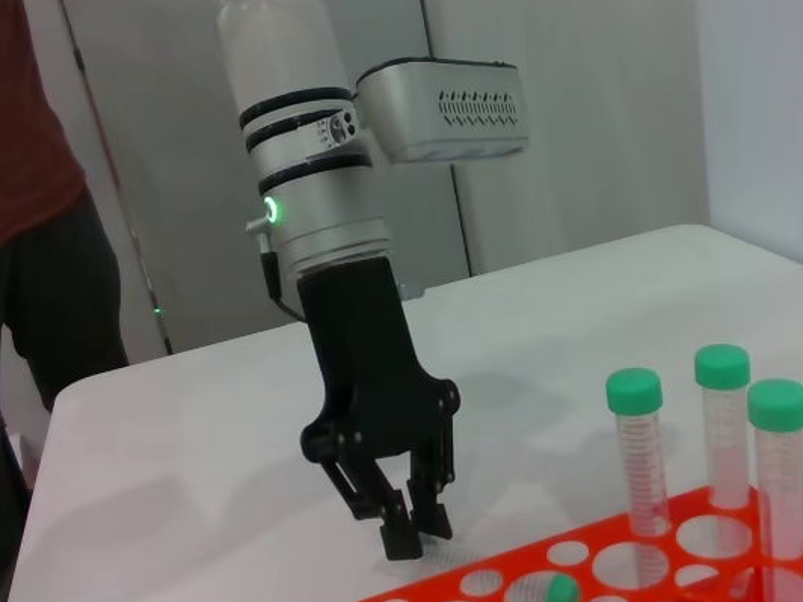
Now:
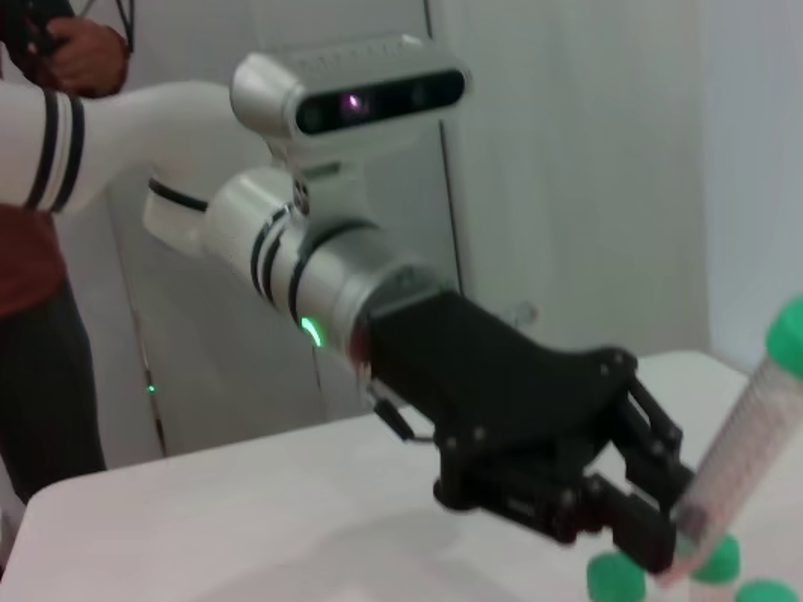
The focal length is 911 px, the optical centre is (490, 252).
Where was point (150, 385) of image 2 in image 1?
[155, 307]
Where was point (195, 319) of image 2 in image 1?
[195, 239]
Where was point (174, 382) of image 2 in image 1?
[177, 301]
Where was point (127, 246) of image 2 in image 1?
[120, 170]
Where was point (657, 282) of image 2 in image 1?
[653, 169]
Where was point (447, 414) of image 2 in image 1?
moved
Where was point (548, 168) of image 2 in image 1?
[538, 64]
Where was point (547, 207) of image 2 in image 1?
[539, 104]
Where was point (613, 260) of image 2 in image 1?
[608, 151]
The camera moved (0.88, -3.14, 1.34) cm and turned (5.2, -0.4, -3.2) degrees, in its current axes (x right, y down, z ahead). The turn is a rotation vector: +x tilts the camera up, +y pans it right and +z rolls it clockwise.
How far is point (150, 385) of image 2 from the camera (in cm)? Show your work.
Match in image 1: (155, 307)
Lens distortion: small
With the camera's turn undone = (155, 307) rotated by (-5.2, 0.4, 3.2) degrees = (154, 372)
Shift in y = 372 − 385 = -13 px
Pixels from centre = 372 − 252 = 120 px
Depth = (focal length × move down − pixels from centre × move ahead) ÷ shift = (911 × (-3.14) − 120 × 1.34) ÷ (-13) = (-2860.54 − 160.8) ÷ (-13) = -3021.34 ÷ (-13) = 232.4 cm
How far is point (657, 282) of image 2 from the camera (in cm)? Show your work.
Match in image 1: (653, 169)
Lens distortion: small
With the camera's turn undone = (653, 169) rotated by (-5.2, 0.4, 3.2) degrees = (661, 261)
Shift in y = 261 − 282 = -21 px
Pixels from centre = 261 − 252 = 9 px
Depth = (focal length × move down − pixels from centre × move ahead) ÷ shift = (911 × (-3.14) − 9 × 1.34) ÷ (-21) = (-2860.54 − 12.06) ÷ (-21) = -2872.6 ÷ (-21) = 136.8 cm
